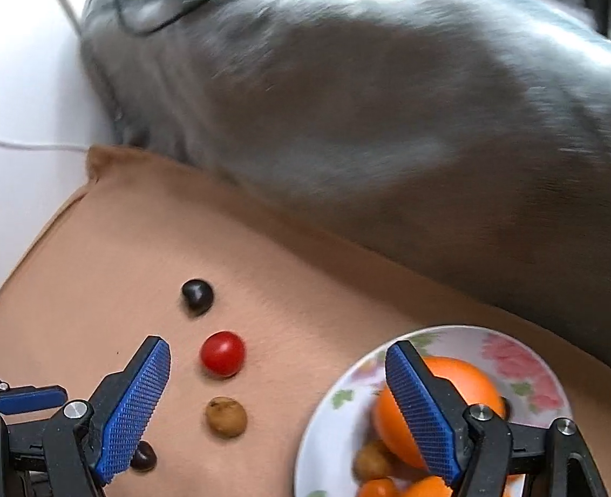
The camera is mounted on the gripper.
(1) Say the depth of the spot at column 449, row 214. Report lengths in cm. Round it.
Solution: 16 cm
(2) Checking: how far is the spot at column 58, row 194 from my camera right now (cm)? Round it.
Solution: 35 cm
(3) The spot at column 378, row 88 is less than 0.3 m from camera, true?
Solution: Yes
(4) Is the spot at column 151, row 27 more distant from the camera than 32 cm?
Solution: No
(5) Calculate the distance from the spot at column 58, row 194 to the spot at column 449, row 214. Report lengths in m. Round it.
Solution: 0.44 m
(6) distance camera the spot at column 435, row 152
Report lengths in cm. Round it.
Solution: 14 cm
